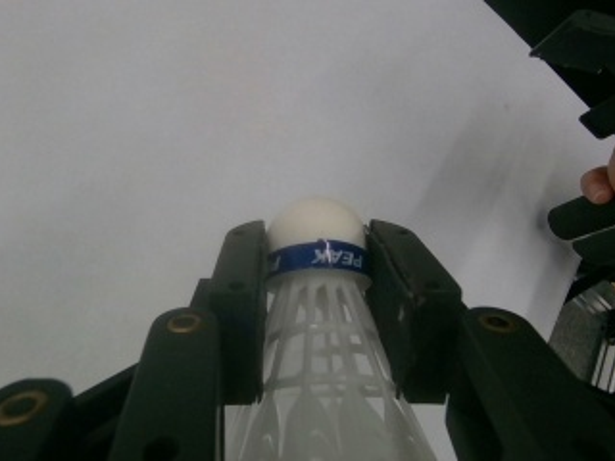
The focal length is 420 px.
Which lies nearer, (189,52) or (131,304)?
(131,304)

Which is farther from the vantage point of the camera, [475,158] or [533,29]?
[533,29]

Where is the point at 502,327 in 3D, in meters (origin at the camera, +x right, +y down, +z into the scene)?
(0.033, 0.016, 0.073)

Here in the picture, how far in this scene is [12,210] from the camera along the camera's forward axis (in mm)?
168

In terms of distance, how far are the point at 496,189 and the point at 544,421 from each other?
272mm

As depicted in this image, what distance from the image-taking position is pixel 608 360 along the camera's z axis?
135.4 cm

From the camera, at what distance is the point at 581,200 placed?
0.27m

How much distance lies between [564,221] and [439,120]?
10.4 centimetres

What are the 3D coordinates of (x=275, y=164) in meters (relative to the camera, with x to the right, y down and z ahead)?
(-0.018, -0.037, 0.231)

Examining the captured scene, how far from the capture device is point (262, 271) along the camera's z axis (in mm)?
87

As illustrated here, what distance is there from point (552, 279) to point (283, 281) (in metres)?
0.26

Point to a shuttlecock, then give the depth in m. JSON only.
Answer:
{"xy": [318, 289], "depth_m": 0.090}

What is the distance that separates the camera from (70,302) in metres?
0.17

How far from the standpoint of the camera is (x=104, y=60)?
0.21 meters

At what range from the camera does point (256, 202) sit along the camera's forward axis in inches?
8.61

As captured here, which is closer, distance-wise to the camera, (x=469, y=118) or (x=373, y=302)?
(x=373, y=302)

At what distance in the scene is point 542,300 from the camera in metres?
0.28

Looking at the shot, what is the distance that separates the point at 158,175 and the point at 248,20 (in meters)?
0.12
